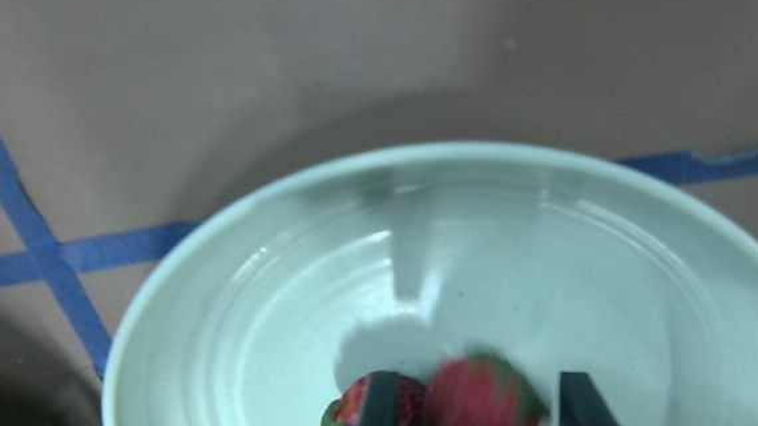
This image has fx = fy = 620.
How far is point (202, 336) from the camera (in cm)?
16.6
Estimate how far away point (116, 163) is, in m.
0.156
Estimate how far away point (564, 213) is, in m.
0.147
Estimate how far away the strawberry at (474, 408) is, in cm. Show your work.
Actual size: about 3.1 cm
Edge pixels: (423, 422), (533, 392)
Size in the image = sqrt((533 - 423)^2 + (422 - 392)^2) = 114 px
Depth = focal length * actual size / size in the image = 620 * 3.1 / 114 = 16.9 cm
